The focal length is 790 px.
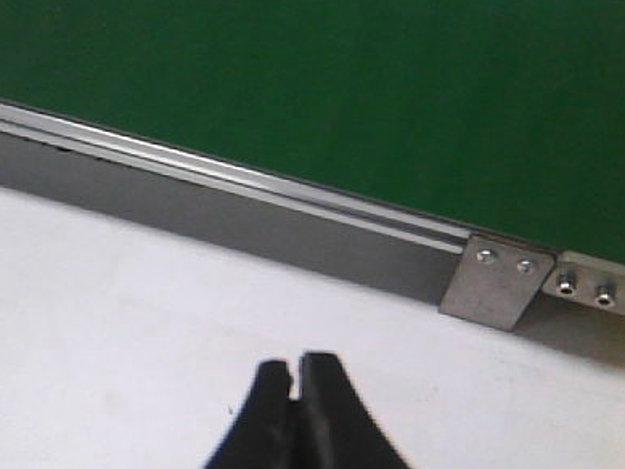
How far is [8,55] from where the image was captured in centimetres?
33.3

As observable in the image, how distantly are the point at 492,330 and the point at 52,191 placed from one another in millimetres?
214

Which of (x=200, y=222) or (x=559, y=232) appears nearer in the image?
(x=559, y=232)

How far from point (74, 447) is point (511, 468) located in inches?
7.00

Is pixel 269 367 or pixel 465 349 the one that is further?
pixel 465 349

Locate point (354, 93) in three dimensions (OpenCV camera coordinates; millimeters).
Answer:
(18, -60, 334)

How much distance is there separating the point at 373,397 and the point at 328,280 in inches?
2.27

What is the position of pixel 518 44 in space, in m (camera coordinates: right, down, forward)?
(0.092, -0.085, 0.353)

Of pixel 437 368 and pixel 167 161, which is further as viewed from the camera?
pixel 437 368

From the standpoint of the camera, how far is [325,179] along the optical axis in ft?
1.024

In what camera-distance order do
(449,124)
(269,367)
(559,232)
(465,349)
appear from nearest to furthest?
(269,367), (559,232), (449,124), (465,349)

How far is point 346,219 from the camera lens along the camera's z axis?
0.315 meters

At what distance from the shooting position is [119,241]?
1.217ft

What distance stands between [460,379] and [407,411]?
0.092 ft

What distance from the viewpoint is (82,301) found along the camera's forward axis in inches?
14.01

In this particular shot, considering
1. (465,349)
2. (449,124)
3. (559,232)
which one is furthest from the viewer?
(465,349)

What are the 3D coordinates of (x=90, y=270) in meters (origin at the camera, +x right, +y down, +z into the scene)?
(-0.102, 0.017, 0.364)

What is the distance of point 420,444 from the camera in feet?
1.093

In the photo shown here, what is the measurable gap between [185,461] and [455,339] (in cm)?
12.8

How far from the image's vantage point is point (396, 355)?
351mm

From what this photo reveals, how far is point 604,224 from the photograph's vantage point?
1.013ft

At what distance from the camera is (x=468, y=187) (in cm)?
31.4

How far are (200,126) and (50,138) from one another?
64 millimetres
